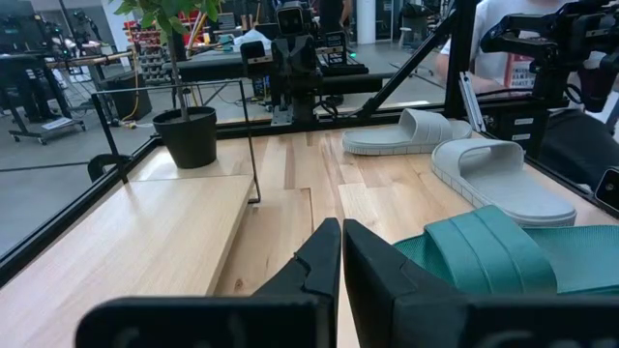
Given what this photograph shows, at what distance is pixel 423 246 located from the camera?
0.979 feet

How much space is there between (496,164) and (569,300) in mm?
523

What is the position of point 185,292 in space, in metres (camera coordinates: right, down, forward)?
(-0.118, 0.107, 0.290)

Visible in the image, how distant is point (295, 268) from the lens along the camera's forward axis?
0.070 meters

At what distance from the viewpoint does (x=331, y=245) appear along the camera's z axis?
0.082m

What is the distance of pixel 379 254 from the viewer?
0.076 meters

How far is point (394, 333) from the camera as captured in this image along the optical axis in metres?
0.057

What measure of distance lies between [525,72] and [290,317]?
89.6cm

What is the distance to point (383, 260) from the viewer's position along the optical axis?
7.3cm

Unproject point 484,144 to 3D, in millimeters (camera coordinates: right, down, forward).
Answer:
(261, -49, 473)

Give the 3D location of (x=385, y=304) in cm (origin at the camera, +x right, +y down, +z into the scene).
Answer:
(1.4, 2.5, 6.1)

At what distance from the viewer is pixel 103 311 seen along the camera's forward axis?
35mm

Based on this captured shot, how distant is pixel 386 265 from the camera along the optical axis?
0.232ft

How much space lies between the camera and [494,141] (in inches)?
18.76
